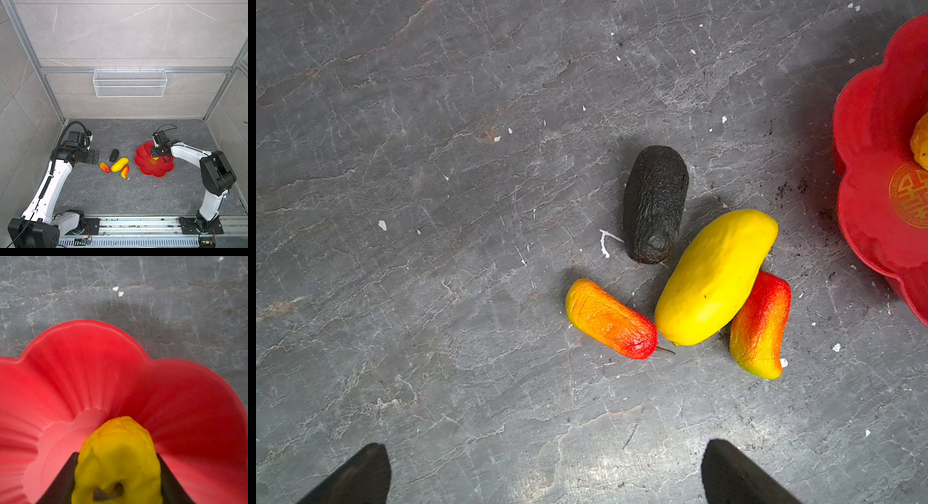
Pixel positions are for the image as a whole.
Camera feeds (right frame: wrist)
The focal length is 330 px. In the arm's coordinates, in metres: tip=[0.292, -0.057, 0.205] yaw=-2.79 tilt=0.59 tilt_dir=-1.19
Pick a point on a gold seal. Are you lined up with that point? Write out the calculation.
Gold seal: at (920, 195)
Going straight down, the gripper lands at: (547, 369)
Offset right in the image ≈ 0.342 m
Offset up in the image ≈ 0.143 m
Image right, in the arm's axes = (cos(yaw), sin(yaw)) = (cos(-2.79), sin(-2.79)) = (-0.939, -0.344)
Image up, in the arm's axes = (-sin(yaw), cos(yaw)) = (0.344, -0.939)
Move = offset right * image right + offset up * image up = 0.342 * (-0.939, -0.344) + 0.143 * (0.344, -0.939) = (-0.272, -0.252) m
New position = tip + move = (0.292, -0.057) + (-0.272, -0.252) = (0.020, -0.309) m
Distance to move = sqrt((-0.272)^2 + (-0.252)^2) = 0.371 m
Lined up (within 0.02 m)? 0.371 >= 0.02, so no
